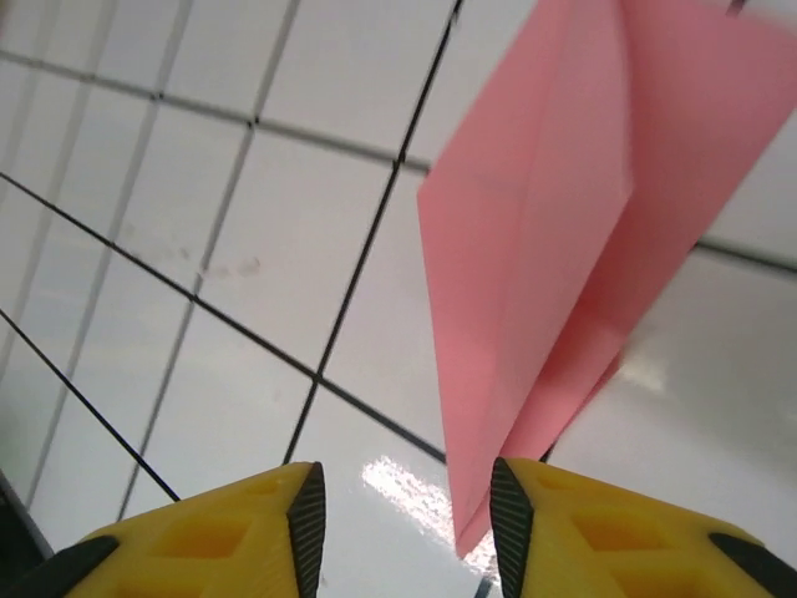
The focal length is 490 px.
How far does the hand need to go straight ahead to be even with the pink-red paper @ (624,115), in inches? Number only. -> 4.1
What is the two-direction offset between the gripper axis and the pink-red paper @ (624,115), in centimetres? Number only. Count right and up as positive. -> +7.2, +5.6
